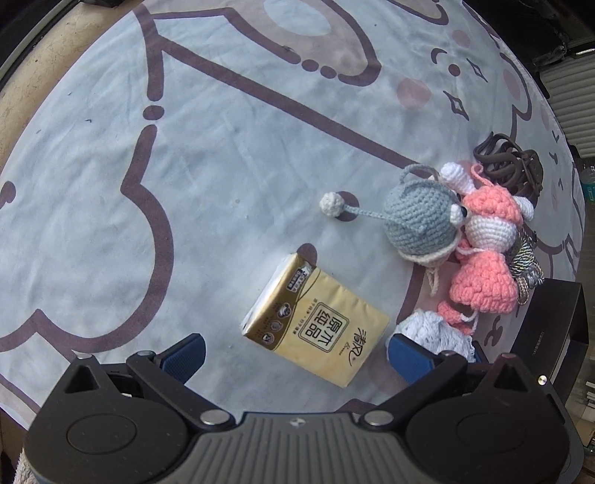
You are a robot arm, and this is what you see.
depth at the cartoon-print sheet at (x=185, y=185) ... 15.2 centimeters
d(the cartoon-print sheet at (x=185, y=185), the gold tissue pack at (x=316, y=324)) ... 11.2 centimeters
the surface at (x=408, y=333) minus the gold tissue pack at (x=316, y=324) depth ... 2.3 centimeters
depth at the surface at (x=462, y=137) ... 20.1 centimeters
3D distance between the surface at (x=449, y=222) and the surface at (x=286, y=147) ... 11.1 centimeters
